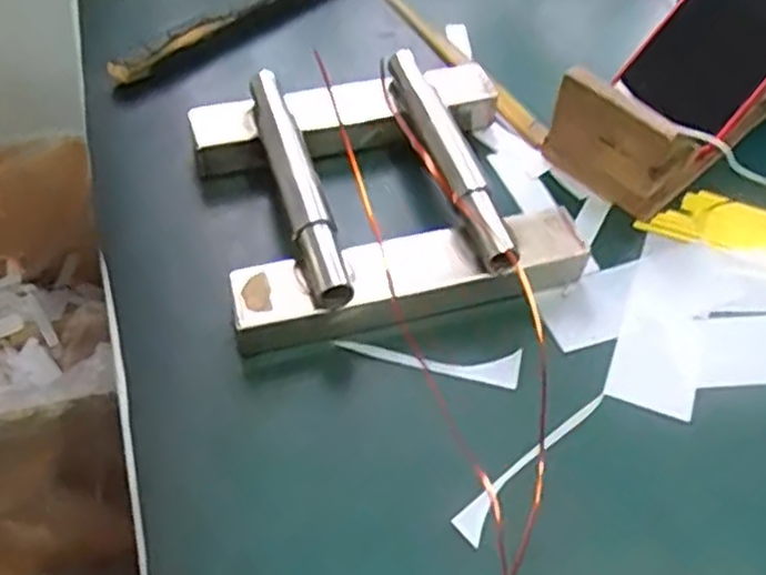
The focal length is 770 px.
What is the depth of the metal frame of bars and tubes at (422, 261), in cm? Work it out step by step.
Edge pixels: (234, 327), (587, 248)
Physical span ≈ 21.7 cm
Span in the image = √((587 − 234)² + (327 − 248)²) = 362 px
Distance = focal length × physical span ÷ span in the image = 770 × 21.7 ÷ 362 = 46.2 cm
